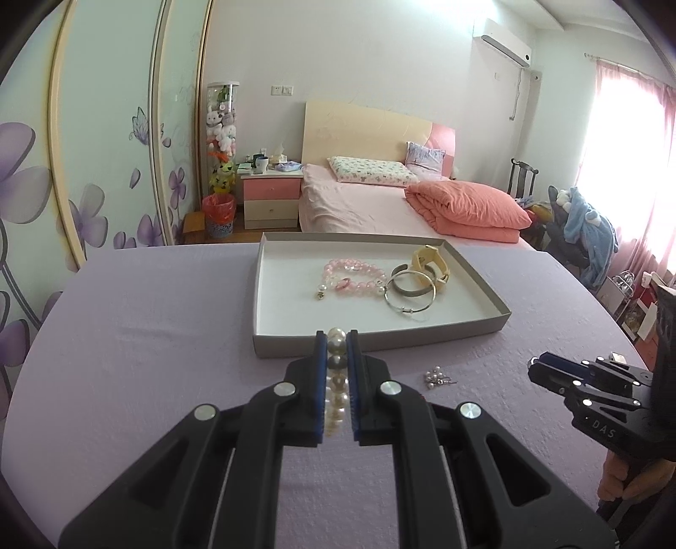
Question: Could you estimate how much farther pixel 527,259 is from the camera than pixel 197,435?
Answer: approximately 49.0 cm

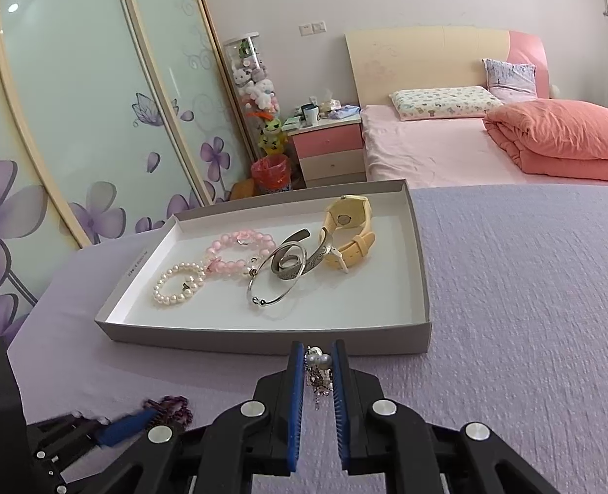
Question: Could you estimate how much farther pixel 199,238 is from the camera than pixel 467,207?
Answer: approximately 8.7 cm

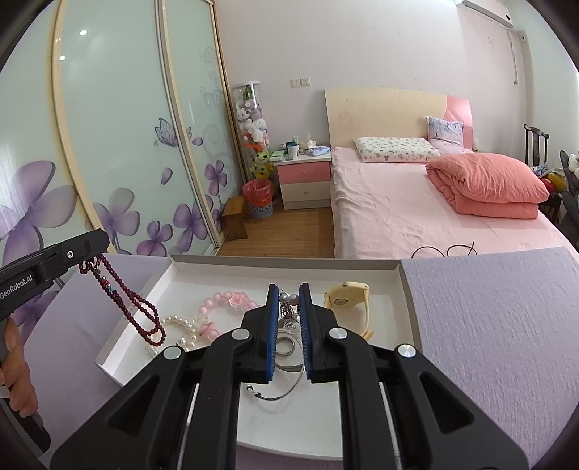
Question: Could you estimate how much farther pixel 214,236 is from the camera than pixel 364,335?
Answer: approximately 143.8 cm

